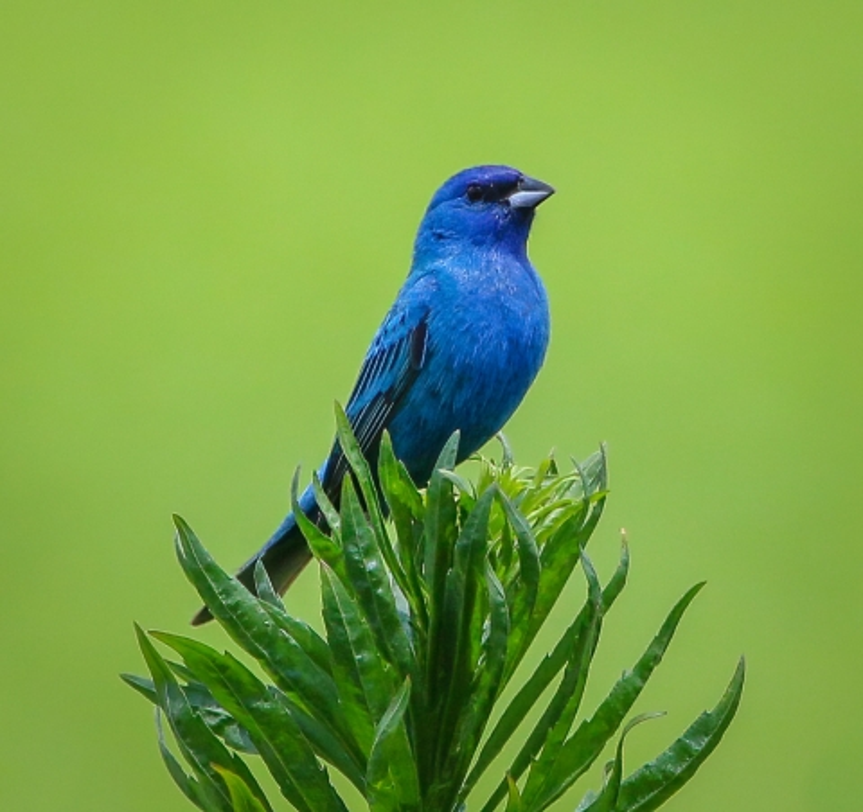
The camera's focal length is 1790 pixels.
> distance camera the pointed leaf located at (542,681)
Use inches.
16.3 in
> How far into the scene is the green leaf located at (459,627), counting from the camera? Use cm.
41.3 cm
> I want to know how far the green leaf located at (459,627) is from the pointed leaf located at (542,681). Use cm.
2.3 cm
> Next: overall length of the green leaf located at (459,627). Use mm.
67 mm
